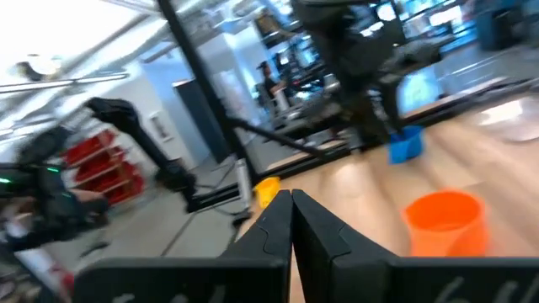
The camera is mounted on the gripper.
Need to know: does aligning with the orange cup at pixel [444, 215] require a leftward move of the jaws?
no
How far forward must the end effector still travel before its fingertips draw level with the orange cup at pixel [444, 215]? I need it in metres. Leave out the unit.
0.219
